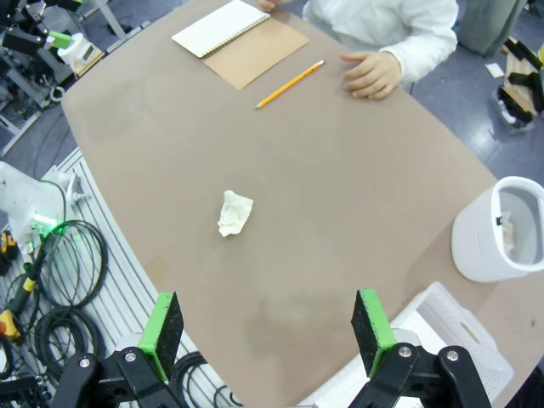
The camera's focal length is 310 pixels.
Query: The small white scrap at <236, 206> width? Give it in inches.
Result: Approximately 1.8 in.
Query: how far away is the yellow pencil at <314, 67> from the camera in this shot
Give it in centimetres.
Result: It's 57.9 cm away.
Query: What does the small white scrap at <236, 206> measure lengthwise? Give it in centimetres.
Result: around 6.4 cm
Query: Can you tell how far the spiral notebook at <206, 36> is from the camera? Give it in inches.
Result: Close to 25.5 in.
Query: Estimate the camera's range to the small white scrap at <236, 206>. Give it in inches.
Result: The depth is 19.5 in.
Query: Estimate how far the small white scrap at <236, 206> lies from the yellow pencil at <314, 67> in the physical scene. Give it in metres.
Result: Just about 0.329 m.
